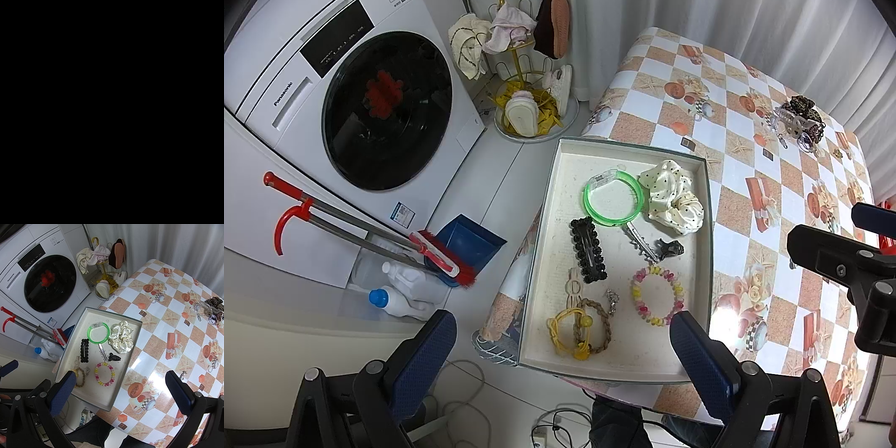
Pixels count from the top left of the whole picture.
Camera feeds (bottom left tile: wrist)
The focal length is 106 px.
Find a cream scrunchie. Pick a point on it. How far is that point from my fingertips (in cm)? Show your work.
Where the fingertips would meet: at (121, 370), depth ~ 12.9 cm
Cream scrunchie: at (121, 336), depth ~ 31.8 cm
Ahead = object depth - fingertip depth = 31.8 - 12.9 = 18.9 cm
Right of the fingertips ~ 0.3 cm
Down from the fingertips ~ -4.9 cm
Straight-line distance = sqrt(ahead**2 + right**2 + down**2) = sqrt(18.9**2 + 0.3**2 + (-4.9)**2) = 19.5 cm
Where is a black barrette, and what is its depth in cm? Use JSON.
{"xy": [85, 350], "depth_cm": 33.6}
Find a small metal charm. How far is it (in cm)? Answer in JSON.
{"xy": [182, 375], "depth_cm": 29.4}
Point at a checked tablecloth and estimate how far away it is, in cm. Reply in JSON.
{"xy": [183, 331], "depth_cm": 33.6}
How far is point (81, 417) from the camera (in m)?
0.73
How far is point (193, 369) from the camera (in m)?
0.29
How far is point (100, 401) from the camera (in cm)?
29.5
